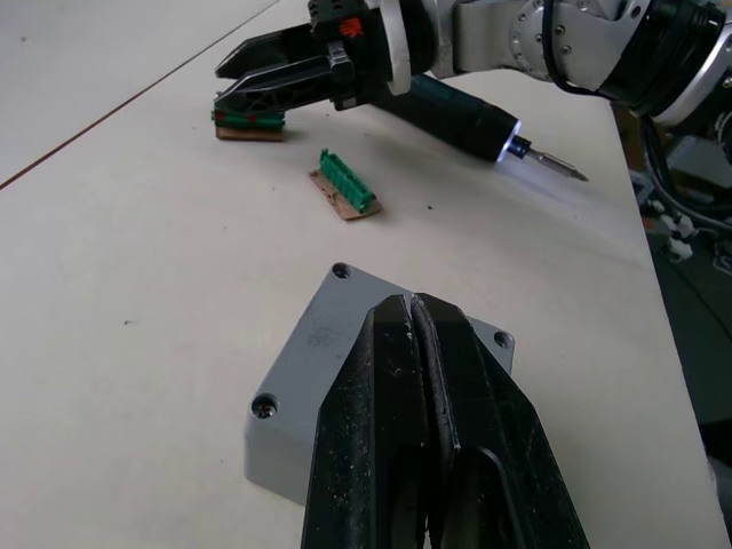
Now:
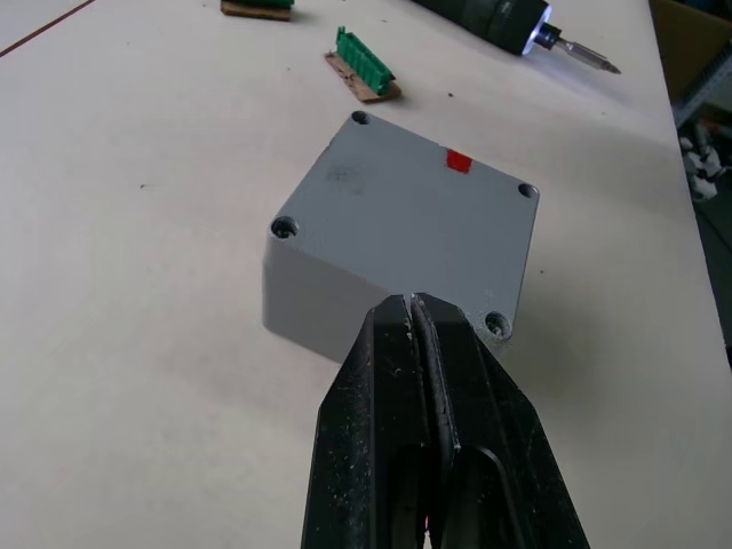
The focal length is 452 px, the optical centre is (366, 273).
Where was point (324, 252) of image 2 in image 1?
[304, 430]
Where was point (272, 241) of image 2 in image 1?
[253, 421]
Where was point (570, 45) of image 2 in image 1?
[540, 155]
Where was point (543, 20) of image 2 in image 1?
[514, 132]
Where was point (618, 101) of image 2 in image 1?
[588, 204]
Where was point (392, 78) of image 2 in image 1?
[374, 197]
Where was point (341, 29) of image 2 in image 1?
[324, 150]
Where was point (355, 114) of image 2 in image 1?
[335, 267]
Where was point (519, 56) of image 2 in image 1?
[494, 163]
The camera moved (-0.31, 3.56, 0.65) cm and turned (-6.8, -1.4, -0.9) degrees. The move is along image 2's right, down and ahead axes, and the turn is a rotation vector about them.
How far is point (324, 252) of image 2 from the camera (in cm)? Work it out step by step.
Same point in image 1: (304, 430)
Lens distortion: small
With the camera's turn undone = (304, 430) rotated by (6.8, 1.4, 0.9) degrees = (315, 371)
Parallax in y = 371 − 252 = 119 px
Pixels from centre = 371 − 273 = 98 px
Depth = (focal length × move down − pixels from centre × move ahead) ÷ parallax = (452 × 3.56 − 98 × 0.65) ÷ 119 = (1609.12 − 63.7) ÷ 119 = 1545.42 ÷ 119 = 13.0 cm
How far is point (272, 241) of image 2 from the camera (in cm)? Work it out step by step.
Same point in image 1: (253, 421)
Lens distortion: small
With the camera's turn undone = (253, 421) rotated by (6.8, 1.4, 0.9) degrees = (266, 361)
Parallax in y = 361 − 241 = 120 px
Pixels from centre = 361 − 273 = 88 px
Depth = (focal length × move down − pixels from centre × move ahead) ÷ parallax = (452 × 3.56 − 88 × 0.65) ÷ 120 = (1609.12 − 57.2) ÷ 120 = 1551.92 ÷ 120 = 12.9 cm
